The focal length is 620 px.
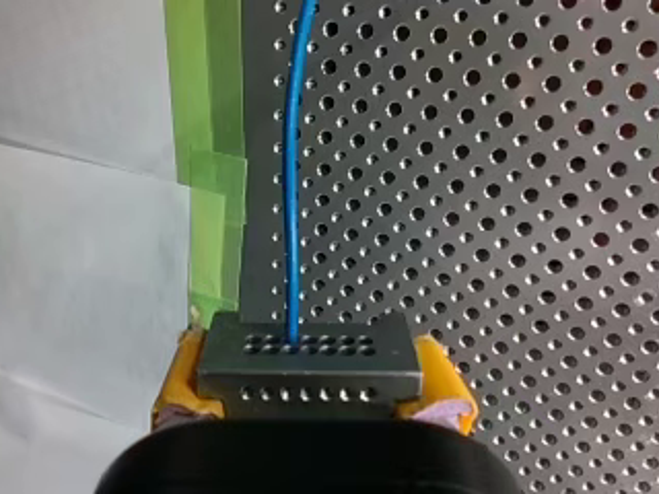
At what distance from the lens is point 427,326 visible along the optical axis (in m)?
0.41

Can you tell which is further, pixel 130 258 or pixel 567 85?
pixel 130 258

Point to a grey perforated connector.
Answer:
[309,348]

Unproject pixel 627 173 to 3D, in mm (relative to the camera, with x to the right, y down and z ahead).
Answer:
(156, -38, 336)

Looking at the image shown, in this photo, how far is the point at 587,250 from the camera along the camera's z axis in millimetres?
356

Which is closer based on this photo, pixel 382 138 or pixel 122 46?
pixel 382 138

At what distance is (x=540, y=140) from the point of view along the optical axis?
34.2 cm

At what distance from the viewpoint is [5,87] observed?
44.3 cm

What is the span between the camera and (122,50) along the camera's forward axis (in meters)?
0.40

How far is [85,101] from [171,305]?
0.518ft

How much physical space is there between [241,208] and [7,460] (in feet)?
1.45

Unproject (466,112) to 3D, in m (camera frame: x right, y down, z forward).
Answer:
(0.076, -0.074, 0.350)

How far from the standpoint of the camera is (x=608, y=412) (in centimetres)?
39.4

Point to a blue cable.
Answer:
(293, 163)

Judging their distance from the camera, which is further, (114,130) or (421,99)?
(114,130)

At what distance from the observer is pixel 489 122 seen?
1.135 ft

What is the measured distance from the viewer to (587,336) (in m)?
0.38

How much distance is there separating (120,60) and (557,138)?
0.888 feet

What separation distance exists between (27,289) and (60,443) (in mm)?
170
